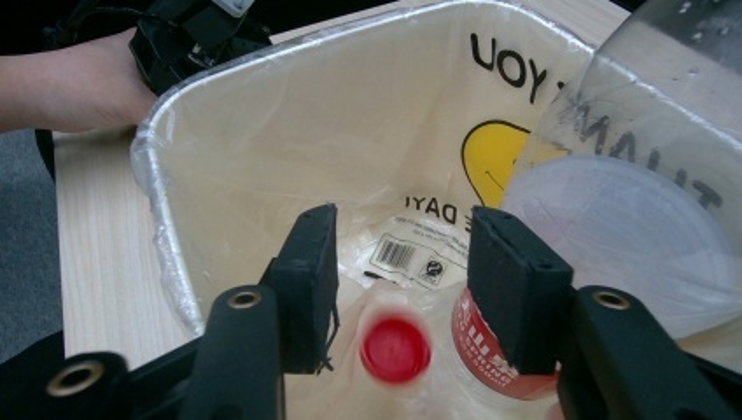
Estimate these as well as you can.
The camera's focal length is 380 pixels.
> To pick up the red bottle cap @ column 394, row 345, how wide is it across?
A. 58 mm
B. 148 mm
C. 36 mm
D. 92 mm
C
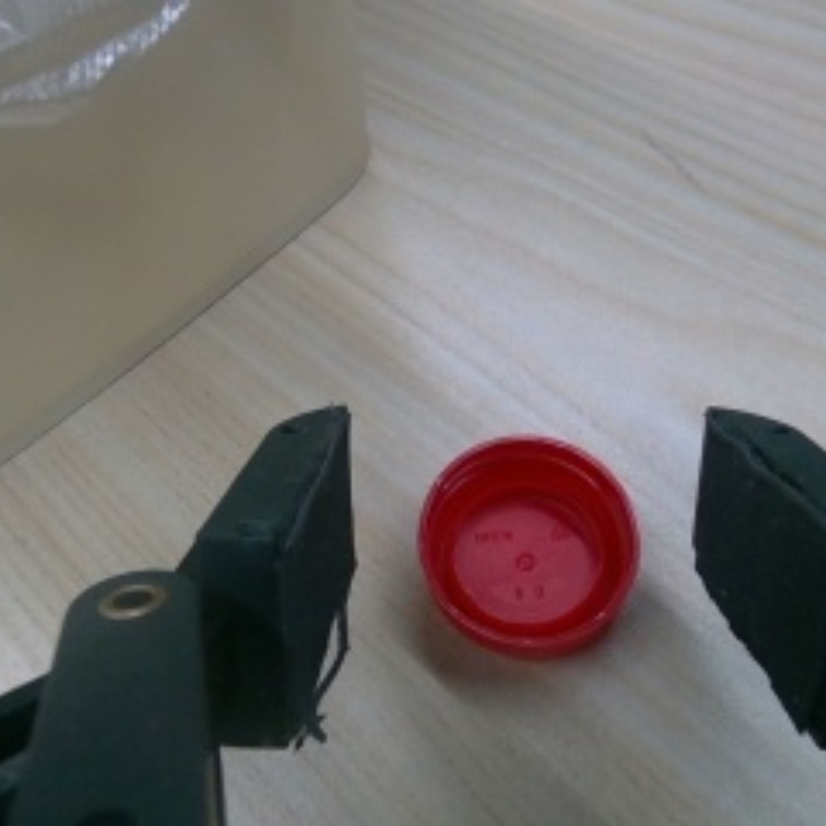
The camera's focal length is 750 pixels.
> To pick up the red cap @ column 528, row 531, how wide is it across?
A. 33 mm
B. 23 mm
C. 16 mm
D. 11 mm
A
